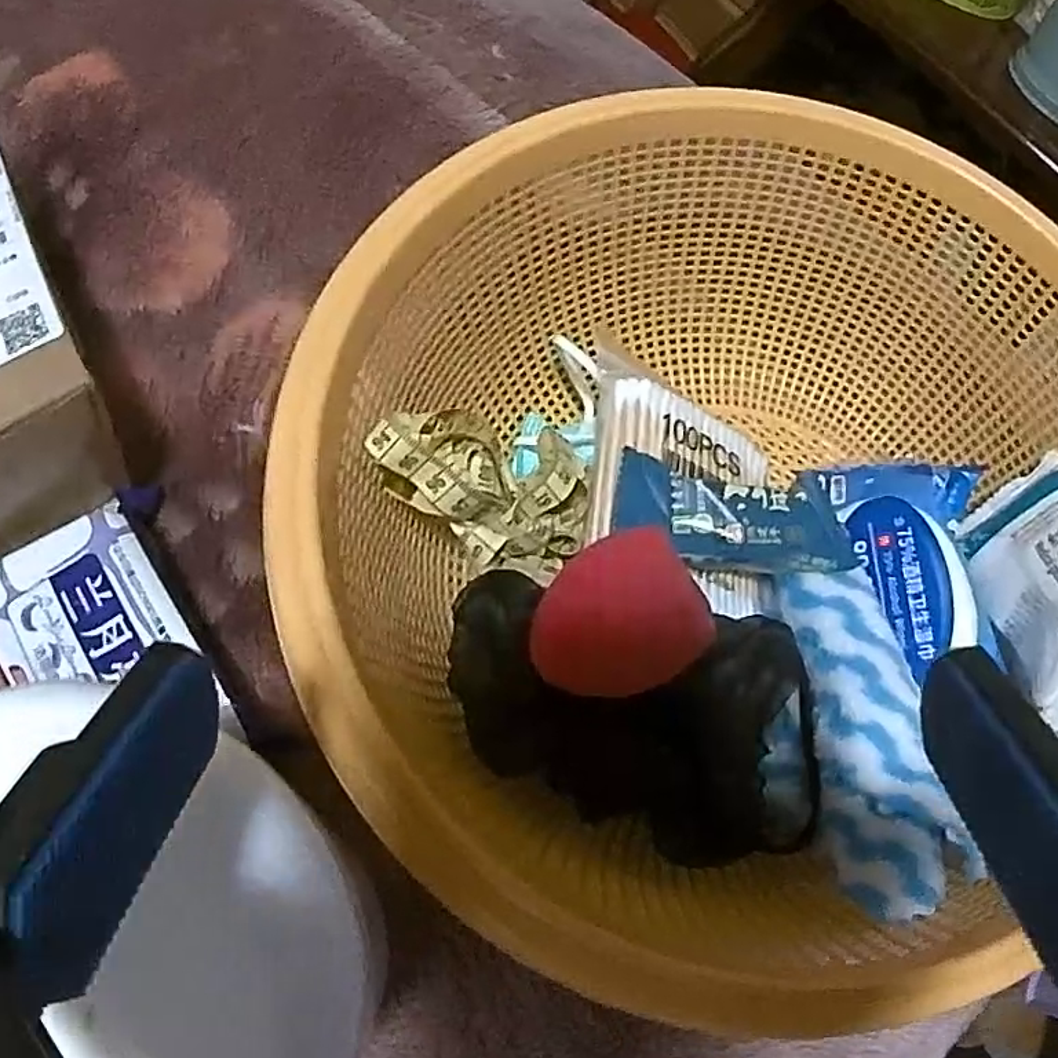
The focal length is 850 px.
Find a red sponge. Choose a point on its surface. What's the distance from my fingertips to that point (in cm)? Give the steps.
Where the fingertips would meet: at (577, 636), depth: about 13.1 cm
Red sponge: at (620, 610), depth: about 19.6 cm
Ahead = object depth - fingertip depth = 19.6 - 13.1 = 6.5 cm
Right of the fingertips: about 1.0 cm
Down from the fingertips: about 1.1 cm
Straight-line distance = sqrt(ahead^2 + right^2 + down^2) = sqrt(6.5^2 + 1.0^2 + 1.1^2) = 6.7 cm
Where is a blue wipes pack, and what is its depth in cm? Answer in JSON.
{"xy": [908, 583], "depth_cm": 25.6}
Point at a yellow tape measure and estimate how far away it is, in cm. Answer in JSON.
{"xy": [458, 481], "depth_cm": 22.2}
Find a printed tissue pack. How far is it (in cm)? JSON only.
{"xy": [87, 610], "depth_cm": 24.0}
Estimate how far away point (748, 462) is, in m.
0.285
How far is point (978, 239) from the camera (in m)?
0.279
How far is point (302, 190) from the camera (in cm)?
35.0
